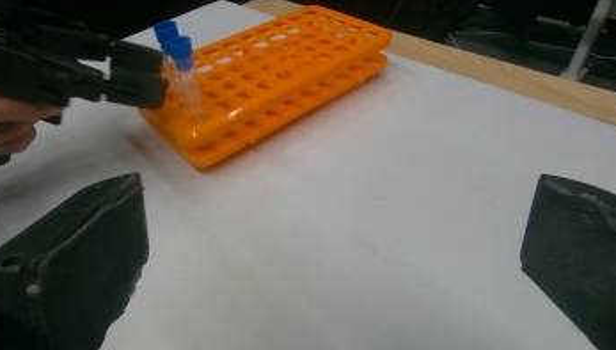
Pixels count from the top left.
In camera coordinates, point (306,132) has a depth of 35.5 cm.
distance from point (554,34) to point (93,340) is roughly 220.3 cm
Subtracting the depth of point (93,340) from that of point (100,96) gives 18.1 cm.
Straight-line distance, point (100,96) to point (187,0): 100.5 cm.
